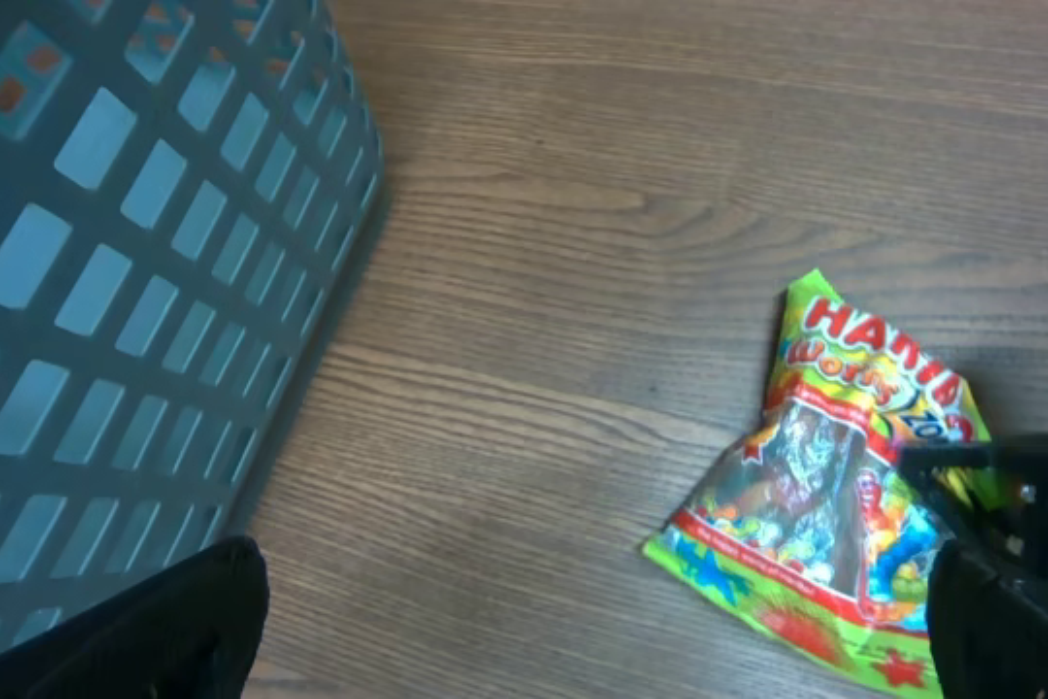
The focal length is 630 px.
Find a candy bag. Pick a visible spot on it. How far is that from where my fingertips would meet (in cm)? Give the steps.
Where the fingertips would meet: pixel (582, 575), depth ≈ 9.5 cm
Candy bag: pixel (800, 536), depth ≈ 26.1 cm
Forward = object depth - fingertip depth = 26.1 - 9.5 = 16.6 cm
Right of the fingertips ≈ 8.9 cm
Down from the fingertips ≈ 4.3 cm
Distance = √(forward² + right² + down²) = √(16.6² + 8.9² + 4.3²) = 19.3 cm
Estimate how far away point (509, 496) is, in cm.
31.7
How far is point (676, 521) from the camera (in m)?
0.28
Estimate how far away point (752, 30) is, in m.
0.39
